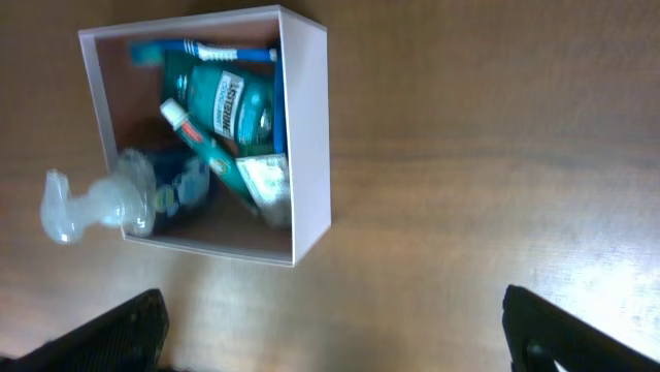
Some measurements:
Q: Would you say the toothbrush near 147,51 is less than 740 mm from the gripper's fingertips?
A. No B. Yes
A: B
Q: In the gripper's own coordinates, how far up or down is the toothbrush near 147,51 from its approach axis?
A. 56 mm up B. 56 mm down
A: A
